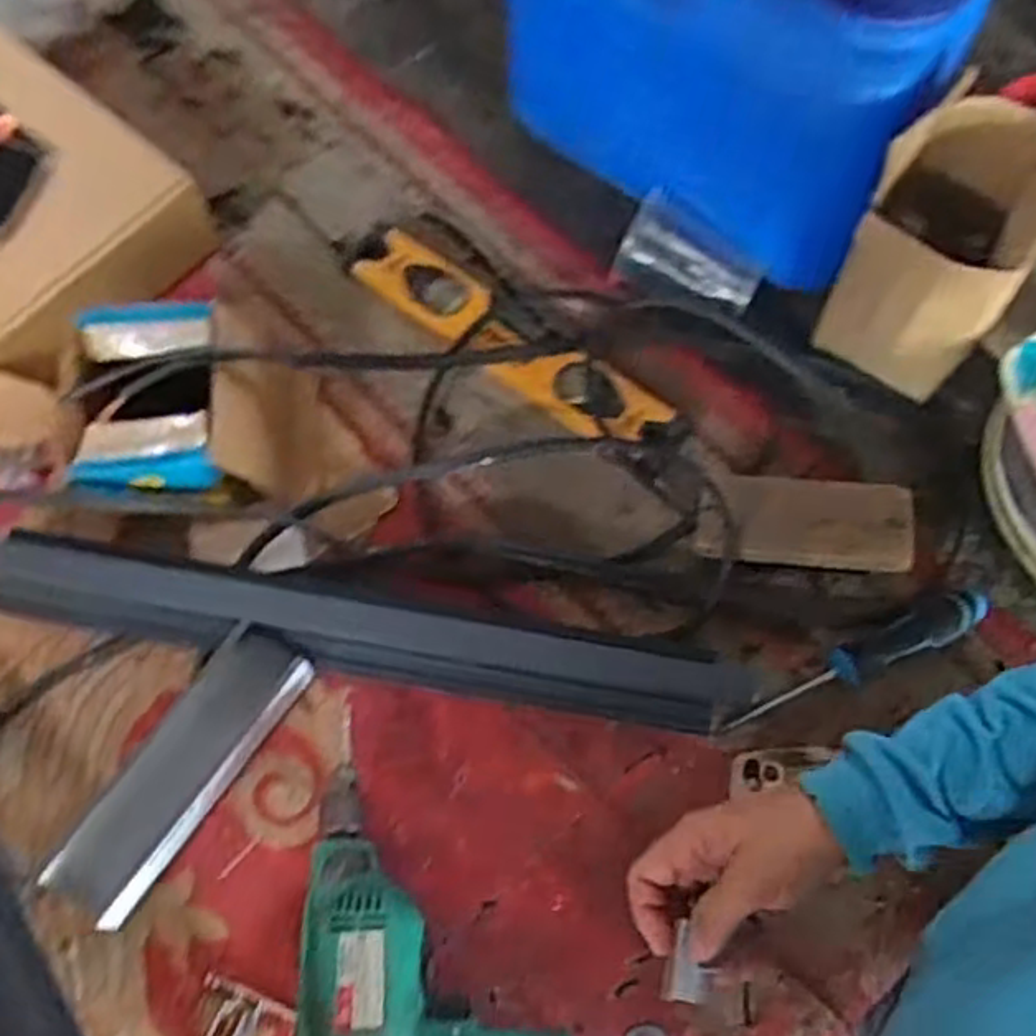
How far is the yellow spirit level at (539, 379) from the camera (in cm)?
74.2
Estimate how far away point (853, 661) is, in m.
0.66
